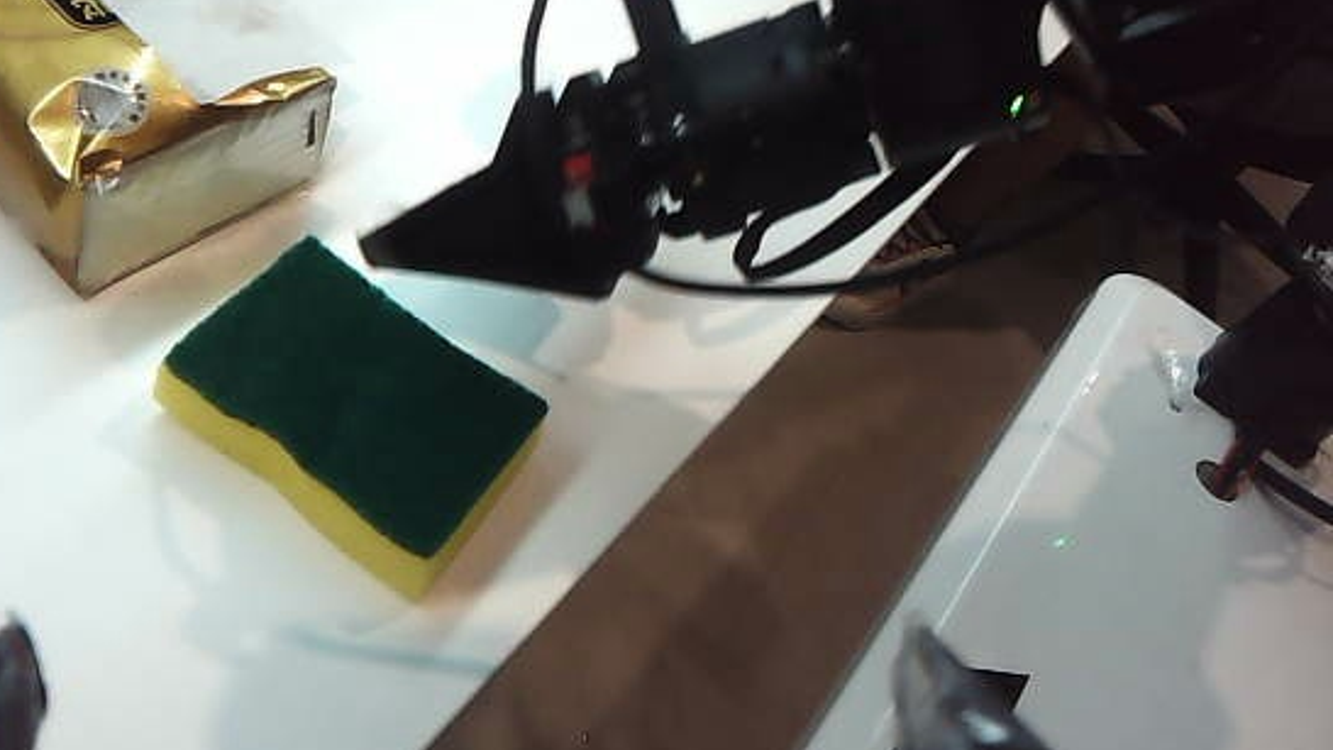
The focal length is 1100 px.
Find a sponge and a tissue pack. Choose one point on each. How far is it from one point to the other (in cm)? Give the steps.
Sponge: pixel (382, 428), depth ≈ 34.1 cm
Tissue pack: pixel (67, 116), depth ≈ 34.3 cm
Gap in the image plane ≈ 13.7 cm
Depth gap = 34.3 − 34.1 = 0.2 cm
Straight-line distance = √(gap in the image plane² + depth gap²) = √(13.7² + 0.2²) = 13.7 cm
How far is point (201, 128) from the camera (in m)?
0.357
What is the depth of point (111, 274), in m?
0.371
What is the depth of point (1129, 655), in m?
0.410
